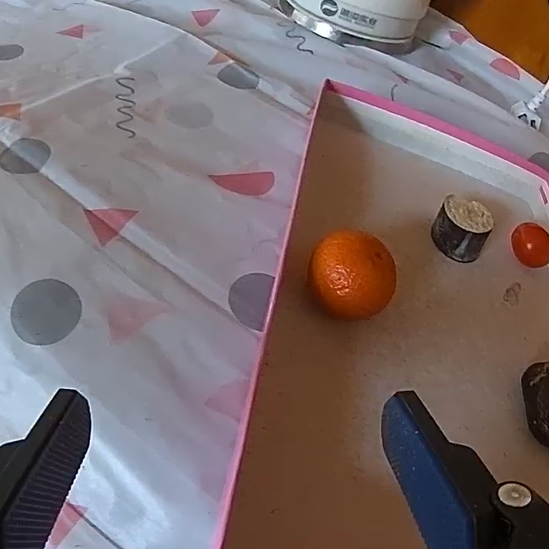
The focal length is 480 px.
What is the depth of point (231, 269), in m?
0.221
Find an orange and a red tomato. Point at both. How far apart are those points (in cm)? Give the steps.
Orange: pixel (352, 274), depth ≈ 18.9 cm
Red tomato: pixel (529, 242), depth ≈ 25.5 cm
Gap across the image ≈ 13.6 cm
Depth gap = 25.5 - 18.9 = 6.6 cm
Total distance = √(gap across the image² + depth gap²) = √(13.6² + 6.6²) = 15.1 cm
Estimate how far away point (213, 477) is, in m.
0.163
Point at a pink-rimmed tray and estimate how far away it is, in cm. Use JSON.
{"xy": [317, 536], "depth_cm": 15.1}
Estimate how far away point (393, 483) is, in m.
0.168
